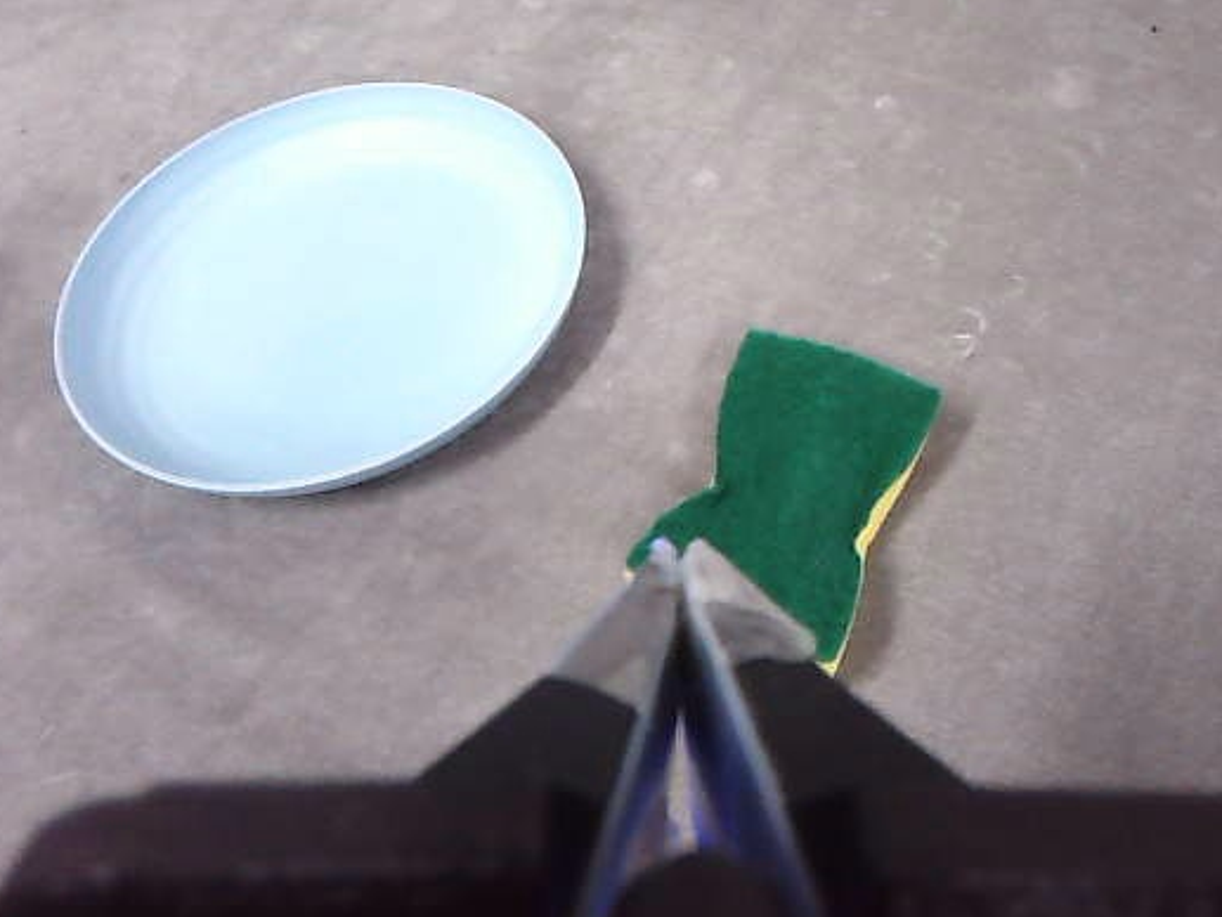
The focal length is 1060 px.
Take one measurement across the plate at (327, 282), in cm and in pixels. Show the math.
Physical span ≈ 19.8 cm
Opposite edges: (56, 380), (583, 204)
Span in pixels = √((583 − 56)² + (380 − 204)²) = 556 px
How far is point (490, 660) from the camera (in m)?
0.331
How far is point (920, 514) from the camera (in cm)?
34.3
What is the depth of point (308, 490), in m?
0.348
